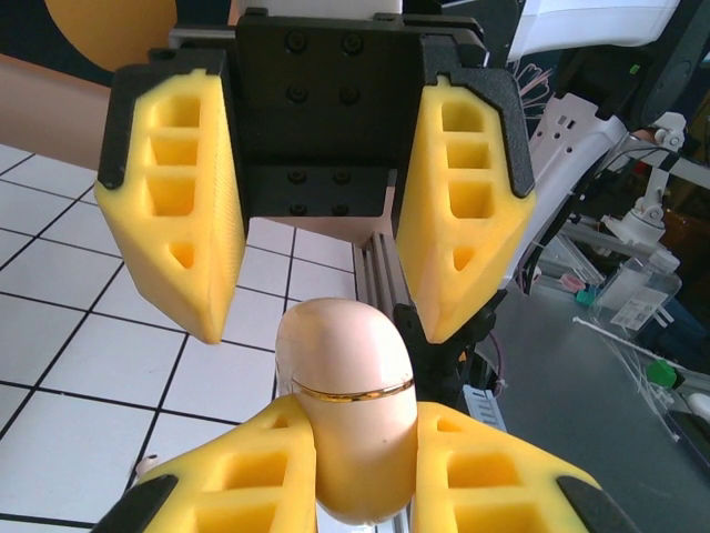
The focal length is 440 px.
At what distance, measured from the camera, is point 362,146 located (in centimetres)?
15.0

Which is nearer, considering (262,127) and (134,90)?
(134,90)

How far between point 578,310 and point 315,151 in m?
0.836

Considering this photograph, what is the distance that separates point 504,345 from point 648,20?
0.451m

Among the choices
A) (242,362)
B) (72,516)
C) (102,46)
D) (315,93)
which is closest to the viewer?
(315,93)

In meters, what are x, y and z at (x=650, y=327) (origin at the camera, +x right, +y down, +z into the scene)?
(0.600, 0.117, 0.876)

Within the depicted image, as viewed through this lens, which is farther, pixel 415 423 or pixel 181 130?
pixel 181 130

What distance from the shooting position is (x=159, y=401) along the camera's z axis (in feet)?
1.289

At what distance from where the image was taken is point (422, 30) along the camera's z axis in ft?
0.419

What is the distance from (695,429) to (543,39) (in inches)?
26.02

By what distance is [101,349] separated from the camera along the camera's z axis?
1.367 feet

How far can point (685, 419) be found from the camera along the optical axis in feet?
2.162

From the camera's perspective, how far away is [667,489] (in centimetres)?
52.5

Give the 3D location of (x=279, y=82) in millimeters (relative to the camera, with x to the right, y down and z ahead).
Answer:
(-22, -55, 130)

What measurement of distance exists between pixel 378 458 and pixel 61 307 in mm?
471

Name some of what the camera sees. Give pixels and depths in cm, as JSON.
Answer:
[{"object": "charging case", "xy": [347, 405], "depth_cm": 7.7}]

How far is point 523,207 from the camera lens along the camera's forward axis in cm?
10.3

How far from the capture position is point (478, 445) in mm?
72
